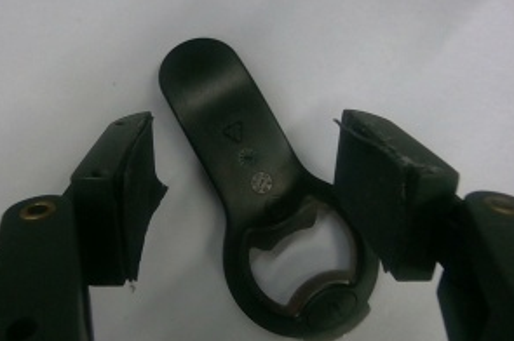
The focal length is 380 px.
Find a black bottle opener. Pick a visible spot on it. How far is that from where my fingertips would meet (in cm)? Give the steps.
Where the fingertips would meet: at (248, 171), depth ~ 11.2 cm
Black bottle opener: at (274, 197), depth ~ 10.9 cm
Forward = object depth - fingertip depth = 10.9 - 11.2 = -0.3 cm
Right of the fingertips ~ 0.7 cm
Down from the fingertips ~ 0.7 cm
Distance = sqrt(forward**2 + right**2 + down**2) = sqrt((-0.3)**2 + 0.7**2 + 0.7**2) = 1.0 cm
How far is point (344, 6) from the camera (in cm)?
12.9
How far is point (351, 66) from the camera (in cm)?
12.6
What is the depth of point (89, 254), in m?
0.072
